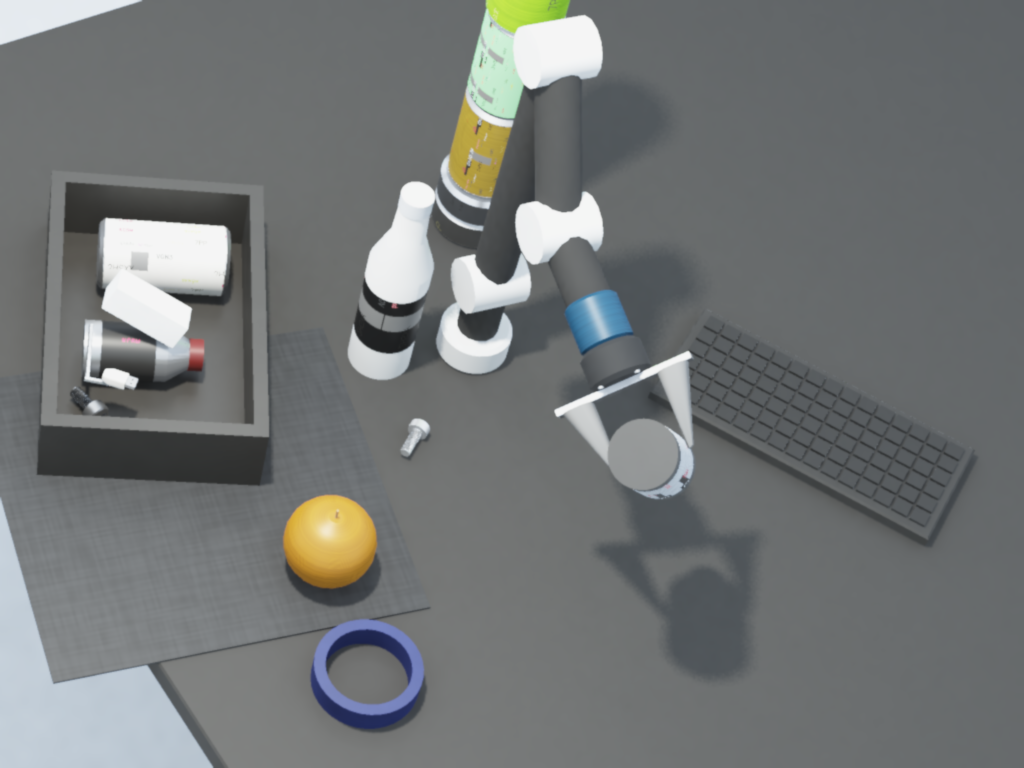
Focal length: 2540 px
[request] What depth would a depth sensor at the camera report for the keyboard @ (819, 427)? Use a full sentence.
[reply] The distance from the camera to the keyboard @ (819, 427) is 2.47 m.
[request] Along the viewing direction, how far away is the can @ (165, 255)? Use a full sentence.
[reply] The depth of the can @ (165, 255) is 2.38 m.
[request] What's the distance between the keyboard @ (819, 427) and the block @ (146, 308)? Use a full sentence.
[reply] The real-world distance between the keyboard @ (819, 427) and the block @ (146, 308) is approximately 0.66 m.
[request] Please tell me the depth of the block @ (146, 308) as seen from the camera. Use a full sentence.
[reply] From where the picture was taken, the block @ (146, 308) is about 2.29 m away.
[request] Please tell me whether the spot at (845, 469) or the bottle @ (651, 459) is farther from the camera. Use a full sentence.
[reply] Of the two, the spot at (845, 469) and the bottle @ (651, 459), the farther is the spot at (845, 469).
